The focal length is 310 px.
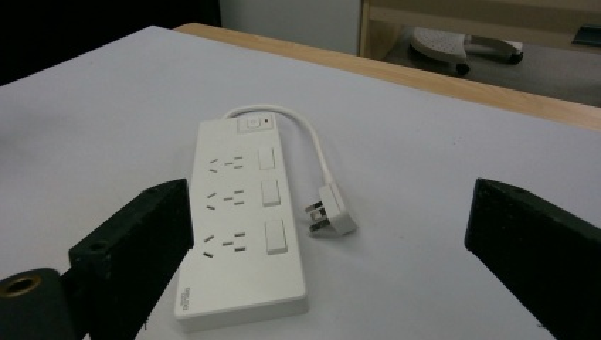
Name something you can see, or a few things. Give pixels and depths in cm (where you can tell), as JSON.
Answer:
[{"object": "short white cable", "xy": [316, 140]}, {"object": "strip", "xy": [237, 227], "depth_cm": 23.6}]

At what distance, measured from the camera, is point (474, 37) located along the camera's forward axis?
5.888 ft

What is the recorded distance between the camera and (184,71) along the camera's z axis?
48.7 centimetres

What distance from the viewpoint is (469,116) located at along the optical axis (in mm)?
364

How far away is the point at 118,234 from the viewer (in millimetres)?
64

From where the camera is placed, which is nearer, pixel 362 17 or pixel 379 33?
pixel 362 17

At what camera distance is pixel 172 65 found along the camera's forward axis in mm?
503

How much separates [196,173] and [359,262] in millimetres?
162

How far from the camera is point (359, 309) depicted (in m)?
0.211

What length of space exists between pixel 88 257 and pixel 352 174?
10.41 inches

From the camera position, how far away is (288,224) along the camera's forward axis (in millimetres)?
235

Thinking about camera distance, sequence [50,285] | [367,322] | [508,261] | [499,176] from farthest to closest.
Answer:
[499,176] > [367,322] > [508,261] > [50,285]

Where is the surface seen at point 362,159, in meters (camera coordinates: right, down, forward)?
(0.065, -0.011, 0.321)

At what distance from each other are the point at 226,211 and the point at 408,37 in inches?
83.72

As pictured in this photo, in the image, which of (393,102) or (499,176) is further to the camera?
(393,102)

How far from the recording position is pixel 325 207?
0.781 ft

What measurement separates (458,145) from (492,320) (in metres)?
0.184

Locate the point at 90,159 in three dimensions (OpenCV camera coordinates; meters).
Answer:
(-0.234, -0.012, 0.341)
